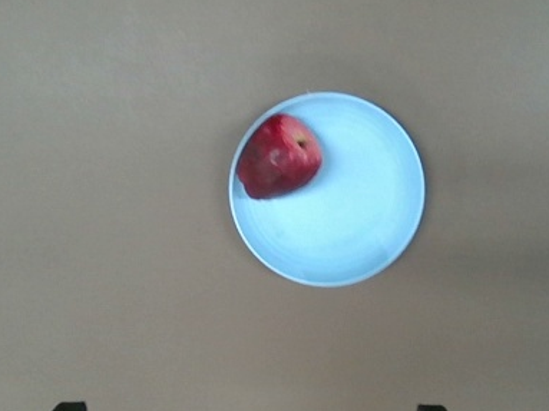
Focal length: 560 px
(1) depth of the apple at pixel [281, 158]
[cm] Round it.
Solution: 52 cm
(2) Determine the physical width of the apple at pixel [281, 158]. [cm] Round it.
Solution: 8 cm
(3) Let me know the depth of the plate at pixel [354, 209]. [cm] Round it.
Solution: 59 cm
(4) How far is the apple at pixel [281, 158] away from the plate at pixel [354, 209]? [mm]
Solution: 110 mm
